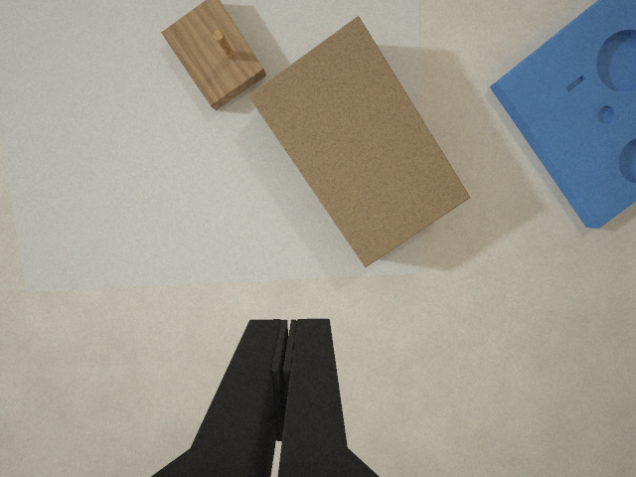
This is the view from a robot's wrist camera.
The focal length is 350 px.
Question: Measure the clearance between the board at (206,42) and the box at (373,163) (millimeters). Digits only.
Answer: 20

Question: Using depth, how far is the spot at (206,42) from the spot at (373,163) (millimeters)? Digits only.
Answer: 177

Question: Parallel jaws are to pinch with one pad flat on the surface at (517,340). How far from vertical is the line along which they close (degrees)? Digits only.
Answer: 0

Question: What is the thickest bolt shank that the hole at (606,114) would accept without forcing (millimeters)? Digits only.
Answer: 15

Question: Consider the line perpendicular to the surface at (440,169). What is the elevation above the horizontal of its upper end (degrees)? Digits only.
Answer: 90

